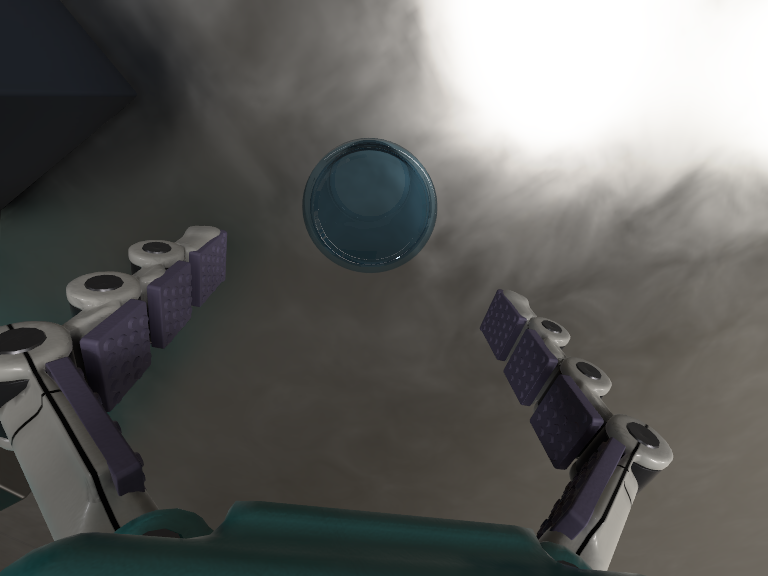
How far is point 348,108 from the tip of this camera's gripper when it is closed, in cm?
10.6

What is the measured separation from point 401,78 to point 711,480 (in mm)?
519

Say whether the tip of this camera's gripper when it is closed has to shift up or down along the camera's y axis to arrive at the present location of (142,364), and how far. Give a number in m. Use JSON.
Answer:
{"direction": "down", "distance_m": 0.023}

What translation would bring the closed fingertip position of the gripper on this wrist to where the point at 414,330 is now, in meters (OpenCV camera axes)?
(0.032, 0.035, 0.115)

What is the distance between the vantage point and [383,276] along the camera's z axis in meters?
0.241

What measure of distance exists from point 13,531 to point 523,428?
2937 millimetres

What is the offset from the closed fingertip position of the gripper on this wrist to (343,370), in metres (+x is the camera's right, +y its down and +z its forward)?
(-0.025, 0.070, 0.132)

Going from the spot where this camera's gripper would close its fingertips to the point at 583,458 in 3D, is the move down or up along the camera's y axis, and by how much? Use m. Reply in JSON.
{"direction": "down", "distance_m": 0.051}

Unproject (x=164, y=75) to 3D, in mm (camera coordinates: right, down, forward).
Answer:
(-115, -111, 179)

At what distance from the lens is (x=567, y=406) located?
100mm

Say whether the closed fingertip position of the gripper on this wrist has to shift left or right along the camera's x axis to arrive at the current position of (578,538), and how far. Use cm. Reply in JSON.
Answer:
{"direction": "right", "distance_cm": 4.6}

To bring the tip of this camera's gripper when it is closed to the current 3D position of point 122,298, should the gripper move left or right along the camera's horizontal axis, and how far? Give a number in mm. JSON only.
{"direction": "left", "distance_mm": 57}

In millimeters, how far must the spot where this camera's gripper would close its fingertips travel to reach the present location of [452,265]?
106

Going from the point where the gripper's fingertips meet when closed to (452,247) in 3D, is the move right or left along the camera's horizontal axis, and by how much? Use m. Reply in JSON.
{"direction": "right", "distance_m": 0.055}

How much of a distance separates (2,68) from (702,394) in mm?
495

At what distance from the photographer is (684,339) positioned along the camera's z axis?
0.916 ft

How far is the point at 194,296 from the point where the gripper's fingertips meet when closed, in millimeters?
66

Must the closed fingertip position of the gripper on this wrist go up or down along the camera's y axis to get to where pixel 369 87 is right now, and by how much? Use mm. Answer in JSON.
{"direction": "up", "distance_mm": 106}

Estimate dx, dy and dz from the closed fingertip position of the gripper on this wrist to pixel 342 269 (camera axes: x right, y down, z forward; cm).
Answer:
(-2.1, -1.1, 8.8)

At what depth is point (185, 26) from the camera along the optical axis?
169 mm
